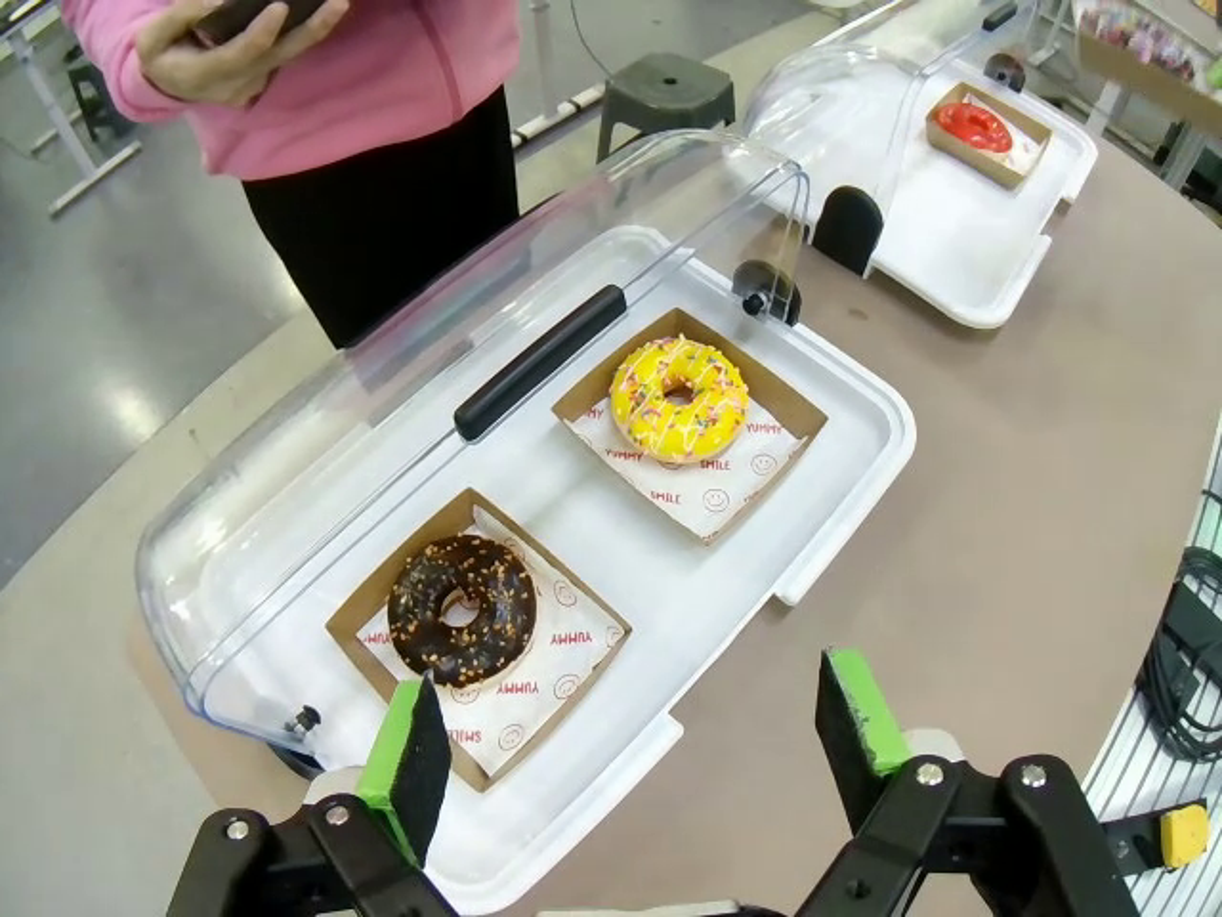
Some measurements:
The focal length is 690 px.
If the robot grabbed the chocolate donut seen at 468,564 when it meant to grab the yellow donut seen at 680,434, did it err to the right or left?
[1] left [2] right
[1]

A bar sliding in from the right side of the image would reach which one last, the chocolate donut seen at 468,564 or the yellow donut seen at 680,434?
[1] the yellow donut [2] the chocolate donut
[2]

